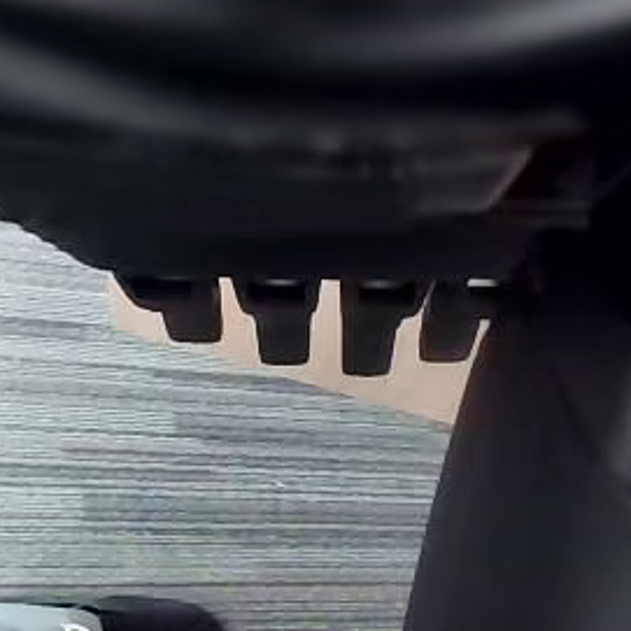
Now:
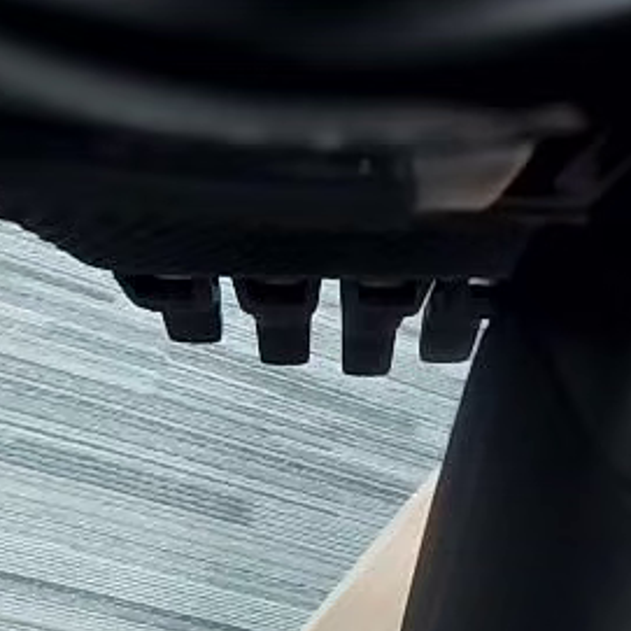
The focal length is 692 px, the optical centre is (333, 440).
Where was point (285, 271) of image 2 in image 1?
on the gripper
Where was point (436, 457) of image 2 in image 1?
hidden
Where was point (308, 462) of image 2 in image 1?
hidden
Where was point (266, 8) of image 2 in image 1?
on the gripper
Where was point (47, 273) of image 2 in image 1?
out of view
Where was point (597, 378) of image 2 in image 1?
on the gripper
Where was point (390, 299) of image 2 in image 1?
on the gripper
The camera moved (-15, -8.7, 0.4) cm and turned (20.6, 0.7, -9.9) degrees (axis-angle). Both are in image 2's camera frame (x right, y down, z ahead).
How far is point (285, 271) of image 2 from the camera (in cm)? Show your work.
Same point in image 1: it moves with the camera, so can't triangulate
Estimated depth ≈ 7.6 cm
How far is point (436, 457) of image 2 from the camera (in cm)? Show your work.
Same point in image 1: hidden, so can't triangulate
Estimated depth ≈ 79.1 cm
